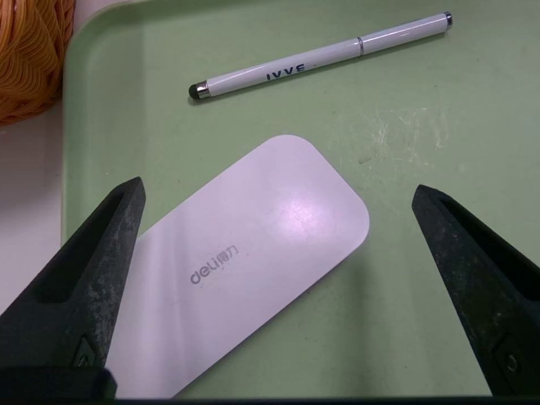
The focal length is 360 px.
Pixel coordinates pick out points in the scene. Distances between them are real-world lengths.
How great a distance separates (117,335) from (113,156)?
0.095m

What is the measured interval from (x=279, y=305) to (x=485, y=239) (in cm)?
7.7

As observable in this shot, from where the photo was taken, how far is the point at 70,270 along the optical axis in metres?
0.080

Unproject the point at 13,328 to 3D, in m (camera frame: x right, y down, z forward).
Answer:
(-0.048, 0.023, 0.065)

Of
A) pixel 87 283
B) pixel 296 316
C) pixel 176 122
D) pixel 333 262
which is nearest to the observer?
pixel 87 283

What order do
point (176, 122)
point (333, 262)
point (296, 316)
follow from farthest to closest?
point (176, 122)
point (296, 316)
point (333, 262)

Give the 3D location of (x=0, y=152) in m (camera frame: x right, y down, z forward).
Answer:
(-0.158, -0.029, 0.204)

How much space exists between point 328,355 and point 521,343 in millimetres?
100

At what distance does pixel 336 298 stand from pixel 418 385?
0.049 metres

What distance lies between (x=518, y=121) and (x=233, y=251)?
15.0 cm

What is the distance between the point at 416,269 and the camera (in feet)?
0.551

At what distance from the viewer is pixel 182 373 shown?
14.1 centimetres

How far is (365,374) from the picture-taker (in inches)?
6.32

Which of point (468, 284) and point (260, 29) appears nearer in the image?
point (468, 284)

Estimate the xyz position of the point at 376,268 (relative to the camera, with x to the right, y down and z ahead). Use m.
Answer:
(0.049, 0.031, 0.170)

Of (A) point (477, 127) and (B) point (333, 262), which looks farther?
(A) point (477, 127)

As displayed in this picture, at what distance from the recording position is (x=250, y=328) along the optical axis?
0.464 feet

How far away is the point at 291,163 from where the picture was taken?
0.158 m

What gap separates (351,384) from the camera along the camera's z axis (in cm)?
16.0

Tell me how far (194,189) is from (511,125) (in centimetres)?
15.8

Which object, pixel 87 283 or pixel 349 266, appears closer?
pixel 87 283

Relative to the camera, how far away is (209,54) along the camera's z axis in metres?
0.201

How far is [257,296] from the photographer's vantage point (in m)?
0.143
